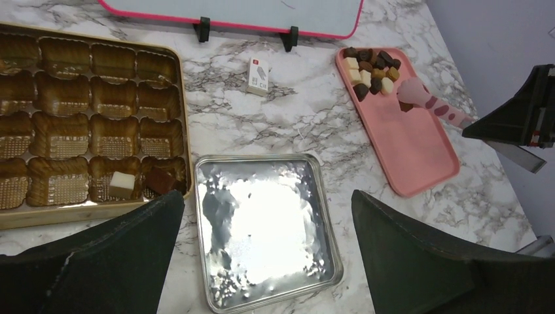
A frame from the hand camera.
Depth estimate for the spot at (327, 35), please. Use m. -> Looks like 0.508 m.
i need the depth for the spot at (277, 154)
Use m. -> It's 0.404 m away.
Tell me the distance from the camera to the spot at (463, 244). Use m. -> Roughly 0.080 m from the viewpoint.
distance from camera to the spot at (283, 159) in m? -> Depth: 0.411 m.
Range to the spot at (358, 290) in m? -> About 0.398 m.
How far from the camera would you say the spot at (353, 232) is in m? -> I'd say 0.426 m.
